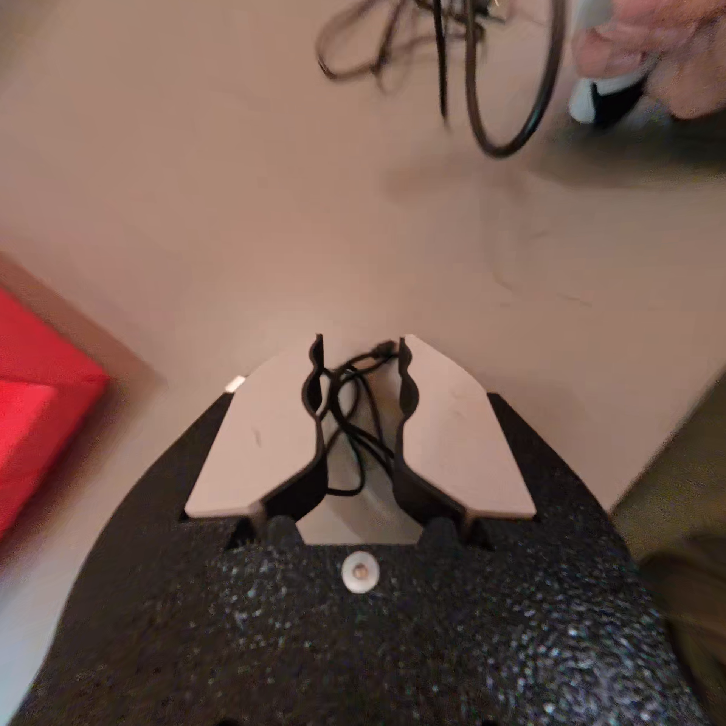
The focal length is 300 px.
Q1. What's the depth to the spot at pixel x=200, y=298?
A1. 200 millimeters

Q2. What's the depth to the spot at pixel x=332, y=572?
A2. 49 millimeters

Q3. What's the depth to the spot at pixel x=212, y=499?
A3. 63 millimeters

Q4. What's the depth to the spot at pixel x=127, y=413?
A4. 199 millimeters

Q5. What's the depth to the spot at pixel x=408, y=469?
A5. 70 millimeters

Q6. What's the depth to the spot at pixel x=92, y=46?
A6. 218 millimeters

